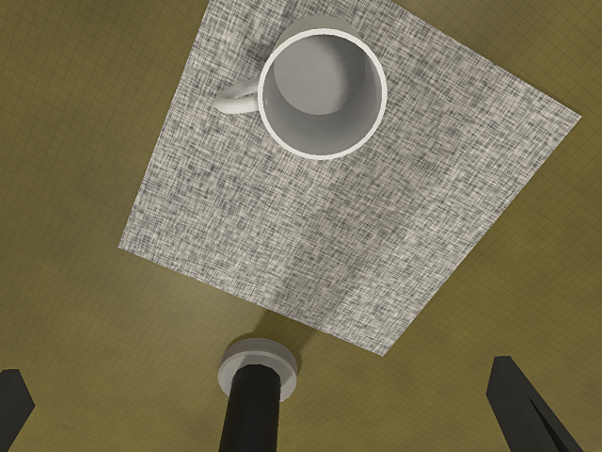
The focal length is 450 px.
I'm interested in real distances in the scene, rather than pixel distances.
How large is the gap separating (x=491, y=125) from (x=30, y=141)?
1.329 feet

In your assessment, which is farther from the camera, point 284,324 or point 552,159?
point 284,324

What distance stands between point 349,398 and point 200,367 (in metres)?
0.185

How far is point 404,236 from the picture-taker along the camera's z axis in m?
0.441

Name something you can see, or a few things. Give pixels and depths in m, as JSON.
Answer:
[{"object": "mug", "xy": [315, 89], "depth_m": 0.371}]

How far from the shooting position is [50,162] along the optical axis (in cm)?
41.4

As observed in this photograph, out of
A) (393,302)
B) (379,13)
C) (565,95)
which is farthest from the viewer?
(393,302)

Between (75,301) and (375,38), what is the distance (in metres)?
0.404

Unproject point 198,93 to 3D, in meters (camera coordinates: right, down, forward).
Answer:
(-0.085, -0.110, 0.378)

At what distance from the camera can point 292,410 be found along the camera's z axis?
22.40 inches

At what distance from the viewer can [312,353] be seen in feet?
1.712

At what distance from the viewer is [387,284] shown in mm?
469

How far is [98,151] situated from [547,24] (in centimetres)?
38.8

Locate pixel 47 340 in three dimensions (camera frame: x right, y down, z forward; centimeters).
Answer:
(-29.1, 13.1, 52.0)

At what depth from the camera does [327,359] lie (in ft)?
1.724

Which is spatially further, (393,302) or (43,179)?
(393,302)

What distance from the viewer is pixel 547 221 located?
1.421ft

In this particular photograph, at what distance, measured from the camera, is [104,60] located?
37.0 cm
